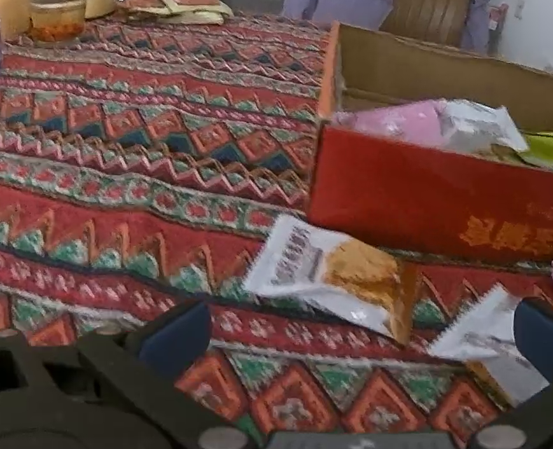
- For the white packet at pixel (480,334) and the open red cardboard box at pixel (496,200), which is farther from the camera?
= open red cardboard box
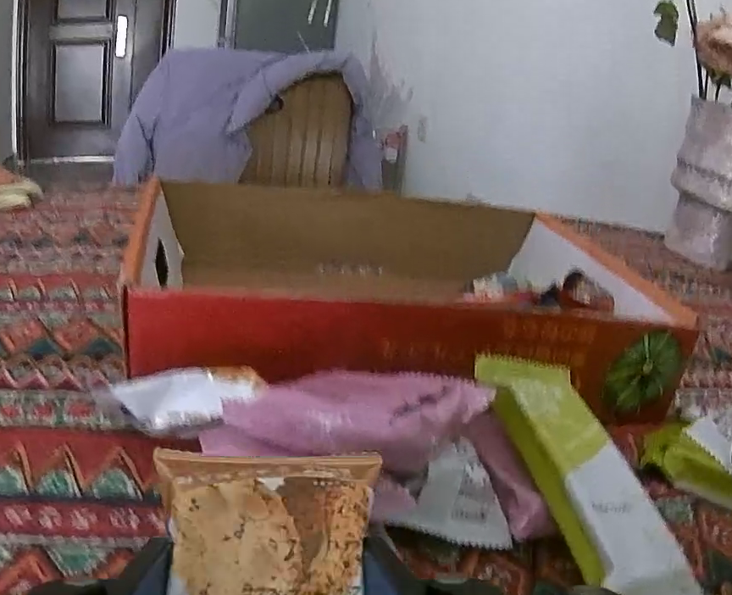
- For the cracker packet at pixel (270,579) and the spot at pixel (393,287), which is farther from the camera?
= spot at pixel (393,287)
